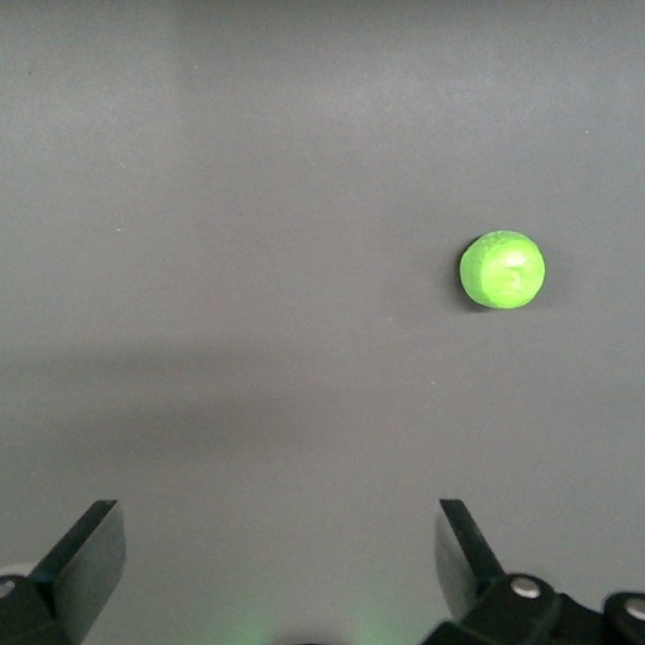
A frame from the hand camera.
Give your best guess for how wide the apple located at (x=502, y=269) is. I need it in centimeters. 7.7 cm
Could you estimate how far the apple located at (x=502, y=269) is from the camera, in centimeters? Around 47.0 cm.
